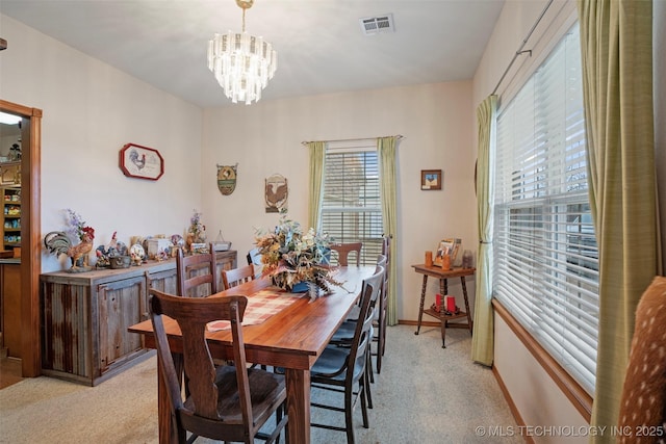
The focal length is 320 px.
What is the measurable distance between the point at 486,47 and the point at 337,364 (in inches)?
120

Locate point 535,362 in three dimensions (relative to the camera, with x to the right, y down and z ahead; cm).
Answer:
(115, 80, 180)

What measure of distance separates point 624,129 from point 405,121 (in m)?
3.20

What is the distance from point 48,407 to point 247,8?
317 centimetres

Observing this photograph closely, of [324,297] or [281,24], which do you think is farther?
[281,24]

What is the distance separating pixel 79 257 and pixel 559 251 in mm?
3563

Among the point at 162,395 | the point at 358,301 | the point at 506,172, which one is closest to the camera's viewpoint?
the point at 162,395

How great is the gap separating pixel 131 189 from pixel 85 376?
1.90 metres

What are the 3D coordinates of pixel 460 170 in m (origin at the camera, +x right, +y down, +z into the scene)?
(1.52, -0.62, 3.77)

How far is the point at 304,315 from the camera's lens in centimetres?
168

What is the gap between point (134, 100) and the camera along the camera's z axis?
3.56 m

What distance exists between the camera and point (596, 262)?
1.27m

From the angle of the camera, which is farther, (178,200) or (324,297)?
(178,200)

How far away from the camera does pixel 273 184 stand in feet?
14.3

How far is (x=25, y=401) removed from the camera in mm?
2303

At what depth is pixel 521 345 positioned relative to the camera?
80.0 inches

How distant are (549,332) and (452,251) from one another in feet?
6.04

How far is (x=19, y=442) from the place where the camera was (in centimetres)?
188

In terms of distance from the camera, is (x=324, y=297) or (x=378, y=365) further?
(x=378, y=365)

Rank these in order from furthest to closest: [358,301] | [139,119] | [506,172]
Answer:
1. [139,119]
2. [506,172]
3. [358,301]

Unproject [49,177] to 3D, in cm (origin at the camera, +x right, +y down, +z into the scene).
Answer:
(-244, -39, 273)

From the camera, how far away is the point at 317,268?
6.95 feet

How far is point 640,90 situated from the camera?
2.84 feet
